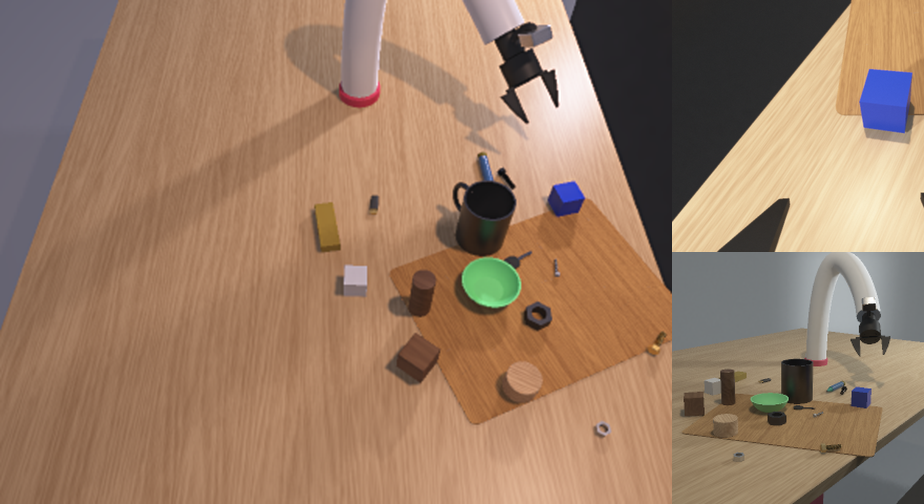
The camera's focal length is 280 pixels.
What's the depth of the cube at (886, 100) in this frame? 24.0 cm
Could you figure out which of the point at (863, 53) and the point at (795, 199) is farther away? The point at (863, 53)
Say whether the point at (760, 153) is located less than 17 cm from the camera that shot this. Yes or no? No
How far are the point at (805, 186) and the cube at (886, 100) from each other? 11.1 cm
What distance separates the point at (885, 46) from the camera? 34.1 cm
How much distance separates the camera from the point at (692, 182)? 58.0 cm
